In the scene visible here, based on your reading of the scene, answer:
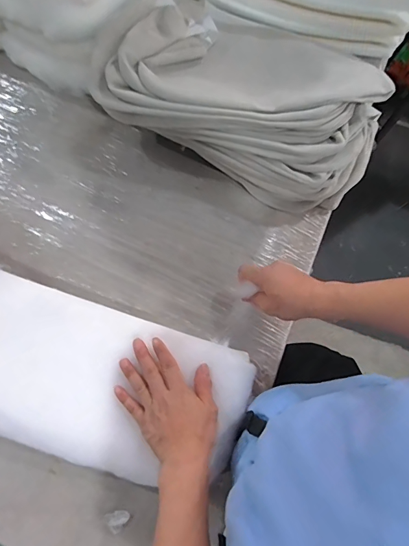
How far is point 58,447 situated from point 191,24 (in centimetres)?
73.6

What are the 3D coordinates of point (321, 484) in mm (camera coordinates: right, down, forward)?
(82, 149, 268)

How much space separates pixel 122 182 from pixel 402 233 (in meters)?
1.24

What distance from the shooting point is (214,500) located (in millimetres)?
542

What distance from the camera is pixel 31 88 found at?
75.2 cm

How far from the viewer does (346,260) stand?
143.9 cm

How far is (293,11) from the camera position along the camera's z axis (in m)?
0.74

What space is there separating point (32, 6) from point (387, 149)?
1.44 metres

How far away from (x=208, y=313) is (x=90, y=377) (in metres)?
0.21

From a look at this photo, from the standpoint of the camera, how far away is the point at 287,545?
0.811 feet

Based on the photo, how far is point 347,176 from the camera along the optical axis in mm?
667

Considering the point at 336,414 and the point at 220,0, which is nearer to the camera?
the point at 336,414

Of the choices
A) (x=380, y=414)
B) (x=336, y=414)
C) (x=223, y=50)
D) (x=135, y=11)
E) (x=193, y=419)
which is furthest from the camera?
(x=223, y=50)

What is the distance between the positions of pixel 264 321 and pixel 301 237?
0.587ft

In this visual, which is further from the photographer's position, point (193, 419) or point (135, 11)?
point (135, 11)

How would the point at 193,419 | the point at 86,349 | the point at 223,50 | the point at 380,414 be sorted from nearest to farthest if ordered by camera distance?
the point at 380,414
the point at 193,419
the point at 86,349
the point at 223,50

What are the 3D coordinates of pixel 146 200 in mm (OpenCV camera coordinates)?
(-108, -137, 692)

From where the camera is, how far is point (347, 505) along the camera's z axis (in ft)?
0.78

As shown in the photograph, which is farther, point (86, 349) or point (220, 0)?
point (220, 0)

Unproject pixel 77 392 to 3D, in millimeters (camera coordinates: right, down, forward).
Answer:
(-184, 173, 538)

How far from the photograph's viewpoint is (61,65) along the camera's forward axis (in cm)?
68.7

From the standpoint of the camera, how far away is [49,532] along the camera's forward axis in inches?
21.14

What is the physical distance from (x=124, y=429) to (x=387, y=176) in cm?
148.4
